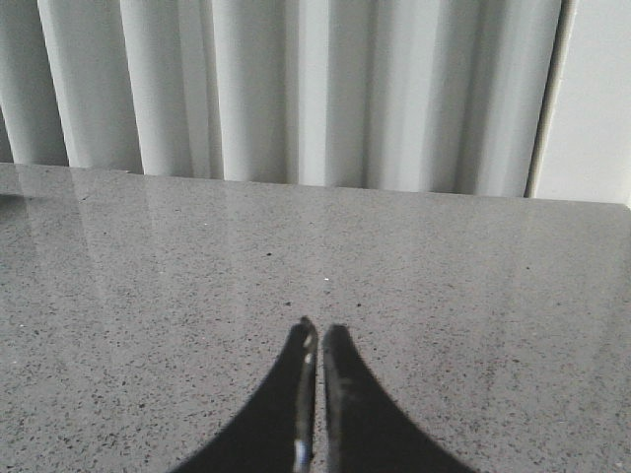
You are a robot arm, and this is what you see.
> Compute the depth of the point at <419, 202> in camera coordinates.
(A) 25 inches (B) 12 inches
A
> distance the point at <97, 143> and the point at <164, 114>
(A) 3 inches (B) 5 inches
B
> In terms of depth, which comes first from the camera: the point at <164, 114> or the point at <212, 227>?
(A) the point at <212, 227> (B) the point at <164, 114>
A
> Find the depth of the point at <97, 143>.
(A) 15 inches (B) 8 inches (C) 4 inches (D) 29 inches
D
